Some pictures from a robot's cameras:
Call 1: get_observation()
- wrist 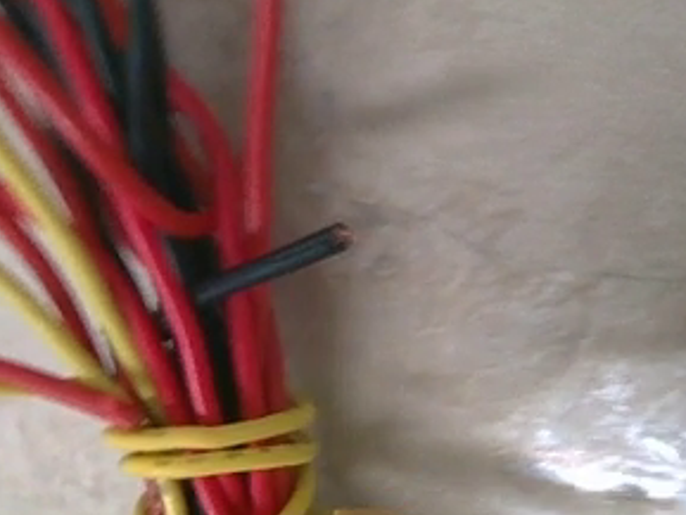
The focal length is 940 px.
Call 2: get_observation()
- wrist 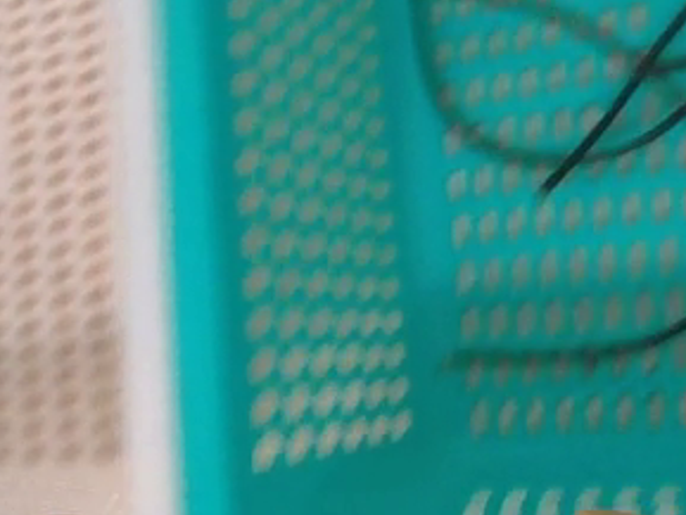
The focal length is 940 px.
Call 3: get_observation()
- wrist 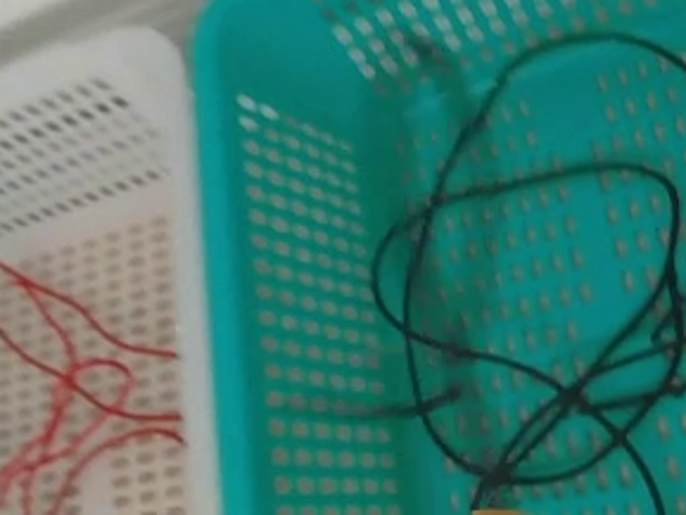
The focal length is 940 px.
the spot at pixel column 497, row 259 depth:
41.9cm.
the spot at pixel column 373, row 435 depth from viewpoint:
40.0cm.
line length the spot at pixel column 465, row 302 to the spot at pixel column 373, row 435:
7.2cm.
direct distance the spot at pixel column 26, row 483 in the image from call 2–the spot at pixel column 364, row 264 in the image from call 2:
16.7cm.
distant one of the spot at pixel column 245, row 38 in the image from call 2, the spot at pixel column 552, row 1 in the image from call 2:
The spot at pixel column 552, row 1 in the image from call 2.
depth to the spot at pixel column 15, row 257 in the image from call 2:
36.5cm.
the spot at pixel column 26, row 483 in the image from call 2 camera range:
35.6cm.
